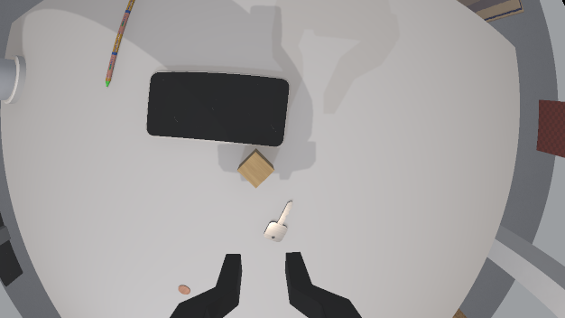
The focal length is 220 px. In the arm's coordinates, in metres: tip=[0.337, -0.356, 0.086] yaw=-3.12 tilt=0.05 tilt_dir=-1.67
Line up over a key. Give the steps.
Key: at (278, 226)
Going straight down, the gripper lands at: (261, 202)
Error right in the image ≈ 0.018 m
Error up in the image ≈ -0.028 m
Image right, in the arm's axes = (cos(yaw), sin(yaw)) = (cos(-3.12), sin(-3.12)) = (-1.000, -0.022)
Image up, in the arm's axes = (-sin(yaw), cos(yaw)) = (0.022, -1.000)
Move = error right × image right + error up × image up = 0.018 × (-1.000, -0.022) + (-0.028) × (0.022, -1.000) = (-0.019, 0.028) m
New position = tip + move = (0.337, -0.356) + (-0.019, 0.028) = (0.318, -0.328) m
Distance to move = √((-0.019)² + 0.028²) = 0.034 m
Lined up to begin with (within 0.02 m)? 0.034 ≥ 0.02, so no
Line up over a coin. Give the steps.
Coin: at (184, 289)
Going straight down, the gripper lands at: (261, 202)
Error right in the image ≈ -0.113 m
Error up in the image ≈ -0.137 m
Image right, in the arm's axes = (cos(yaw), sin(yaw)) = (cos(-3.12), sin(-3.12)) = (-1.000, -0.022)
Image up, in the arm's axes = (-sin(yaw), cos(yaw)) = (0.022, -1.000)
Move = error right × image right + error up × image up = -0.113 × (-1.000, -0.022) + (-0.137) × (0.022, -1.000) = (0.110, 0.139) m
New position = tip + move = (0.337, -0.356) + (0.110, 0.139) = (0.447, -0.217) m
Distance to move = √(0.110² + 0.139²) = 0.177 m
Lined up to begin with (within 0.02 m)? 0.177 ≥ 0.02, so no
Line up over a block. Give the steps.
Block: at (255, 168)
Going straight down, the gripper lands at: (261, 202)
Error right in the image ≈ -0.004 m
Error up in the image ≈ 0.045 m
Image right, in the arm's axes = (cos(yaw), sin(yaw)) = (cos(-3.12), sin(-3.12)) = (-1.000, -0.022)
Image up, in the arm's axes = (-sin(yaw), cos(yaw)) = (0.022, -1.000)
Move = error right × image right + error up × image up = -0.004 × (-1.000, -0.022) + 0.045 × (0.022, -1.000) = (0.005, -0.045) m
New position = tip + move = (0.337, -0.356) + (0.005, -0.045) = (0.342, -0.401) m
Distance to move = √(0.005² + (-0.045)²) = 0.045 m
Lined up to begin with (within 0.02 m)? 0.045 ≥ 0.02, so no
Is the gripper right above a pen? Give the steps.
Pen: at (119, 37)
Going straight down, the gripper lands at: (261, 202)
Error right in the image ≈ -0.162 m
Error up in the image ≈ 0.205 m
Image right, in the arm's axes = (cos(yaw), sin(yaw)) = (cos(-3.12), sin(-3.12)) = (-1.000, -0.022)
Image up, in the arm's axes = (-sin(yaw), cos(yaw)) = (0.022, -1.000)
Move = error right × image right + error up × image up = -0.162 × (-1.000, -0.022) + 0.205 × (0.022, -1.000) = (0.167, -0.201) m
New position = tip + move = (0.337, -0.356) + (0.167, -0.201) = (0.504, -0.557) m
Distance to move = √(0.167² + (-0.201)²) = 0.261 m
Lined up (within 0.02 m)? 0.261 ≥ 0.02, so no
